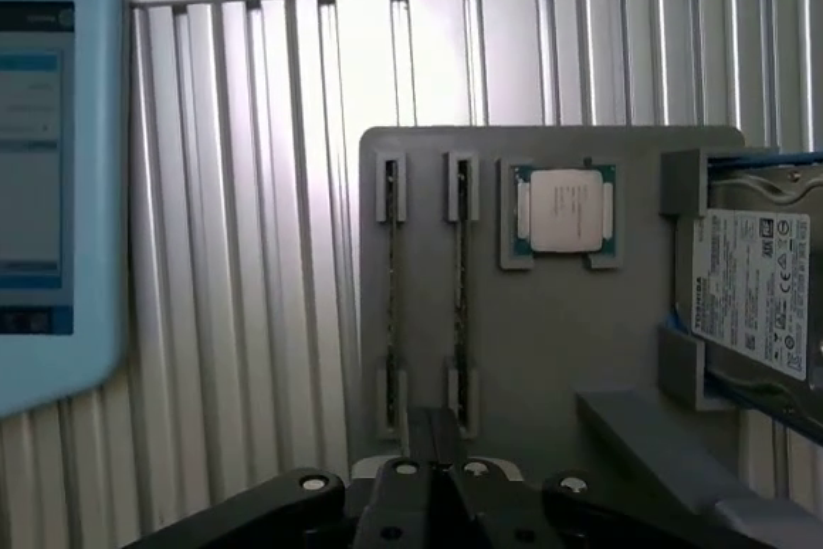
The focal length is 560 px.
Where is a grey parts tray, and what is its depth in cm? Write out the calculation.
Location: (561, 325)
Edges: (536, 477), (552, 127)
Apparent size = sqrt((552 - 536)^2 + (477 - 127)^2) = 350 px
Actual size ≈ 19.0 cm
Depth = focal length * actual size / apparent size = 560 * 19.0 / 350 = 30.4 cm
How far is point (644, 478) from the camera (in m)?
0.223
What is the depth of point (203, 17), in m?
0.304
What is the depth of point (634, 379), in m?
0.301
